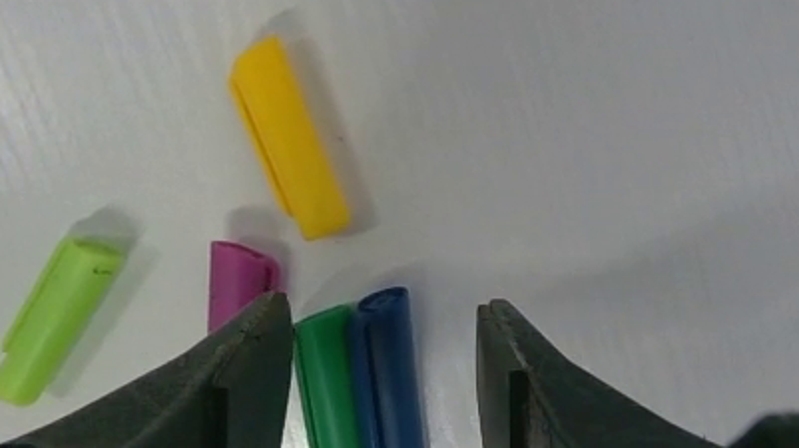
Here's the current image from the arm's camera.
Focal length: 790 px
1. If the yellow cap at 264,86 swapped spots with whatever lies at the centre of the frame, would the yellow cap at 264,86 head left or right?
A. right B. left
A
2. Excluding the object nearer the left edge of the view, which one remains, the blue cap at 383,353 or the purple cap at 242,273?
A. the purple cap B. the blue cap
B
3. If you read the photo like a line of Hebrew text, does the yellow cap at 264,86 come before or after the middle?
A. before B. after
B
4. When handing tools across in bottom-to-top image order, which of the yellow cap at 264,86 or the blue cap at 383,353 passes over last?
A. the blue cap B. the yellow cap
B
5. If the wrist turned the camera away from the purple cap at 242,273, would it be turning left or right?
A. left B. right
B
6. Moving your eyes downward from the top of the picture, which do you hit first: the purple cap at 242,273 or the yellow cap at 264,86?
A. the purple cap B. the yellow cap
B
